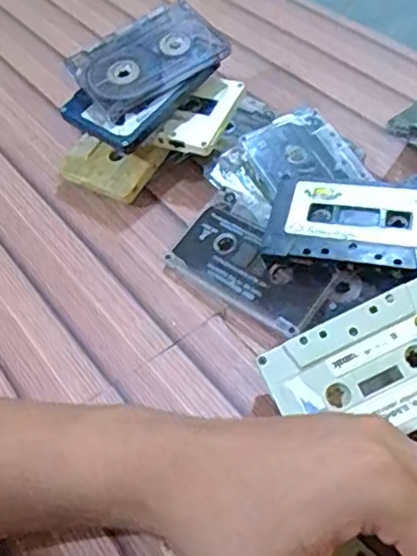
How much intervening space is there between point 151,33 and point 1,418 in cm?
28.7

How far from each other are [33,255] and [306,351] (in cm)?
19.2

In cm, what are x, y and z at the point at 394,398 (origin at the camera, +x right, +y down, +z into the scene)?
(8.8, 5.7, 30.5)

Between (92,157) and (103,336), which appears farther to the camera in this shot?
(92,157)

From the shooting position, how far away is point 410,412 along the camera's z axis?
30.2 centimetres

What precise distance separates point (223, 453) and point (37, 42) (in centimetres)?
75.3

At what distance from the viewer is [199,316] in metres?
0.372

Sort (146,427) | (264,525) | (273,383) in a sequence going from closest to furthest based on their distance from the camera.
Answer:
(264,525)
(146,427)
(273,383)

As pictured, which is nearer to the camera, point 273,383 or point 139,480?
point 139,480

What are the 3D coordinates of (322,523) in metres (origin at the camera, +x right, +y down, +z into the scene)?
(0.039, 0.084, 0.224)

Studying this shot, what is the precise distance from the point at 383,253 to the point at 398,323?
0.042 metres

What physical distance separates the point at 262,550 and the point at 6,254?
0.262 meters

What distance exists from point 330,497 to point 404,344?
0.367 feet

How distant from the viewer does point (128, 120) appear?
1.333ft

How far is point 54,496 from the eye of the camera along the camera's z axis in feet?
0.815

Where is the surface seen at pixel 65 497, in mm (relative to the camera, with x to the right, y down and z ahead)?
(-55, 84, 249)

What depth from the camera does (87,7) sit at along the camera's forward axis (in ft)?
2.822

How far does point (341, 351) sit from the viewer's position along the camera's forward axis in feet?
1.039

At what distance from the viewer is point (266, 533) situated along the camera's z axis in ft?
0.748

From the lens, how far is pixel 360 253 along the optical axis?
33.8cm

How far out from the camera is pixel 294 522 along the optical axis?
8.88 inches

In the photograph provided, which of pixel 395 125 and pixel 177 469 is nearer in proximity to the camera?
pixel 177 469

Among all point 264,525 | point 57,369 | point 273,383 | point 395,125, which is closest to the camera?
point 264,525
